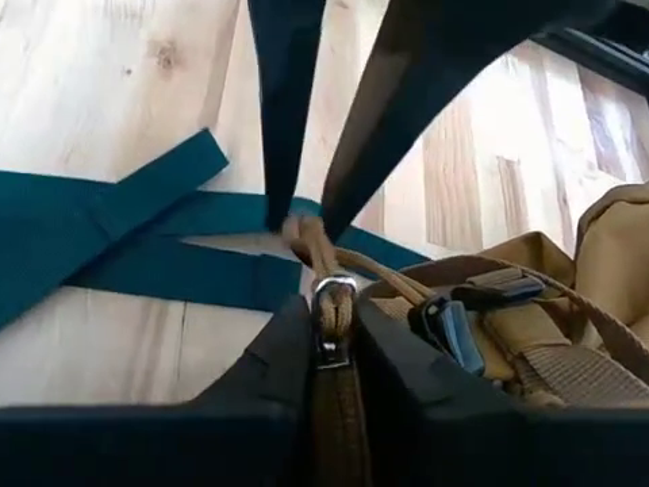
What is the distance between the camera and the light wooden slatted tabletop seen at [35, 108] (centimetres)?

Around 18.3 centimetres.

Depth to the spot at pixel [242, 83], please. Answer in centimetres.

I'd say 23.7 centimetres.

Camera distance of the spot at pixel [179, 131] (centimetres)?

The camera is 21.1 centimetres from the spot at pixel [179, 131].

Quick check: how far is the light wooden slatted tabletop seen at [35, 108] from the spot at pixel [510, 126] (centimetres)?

~30.3 centimetres

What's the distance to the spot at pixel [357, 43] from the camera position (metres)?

0.289 metres from the camera.

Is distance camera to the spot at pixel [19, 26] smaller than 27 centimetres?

Yes.

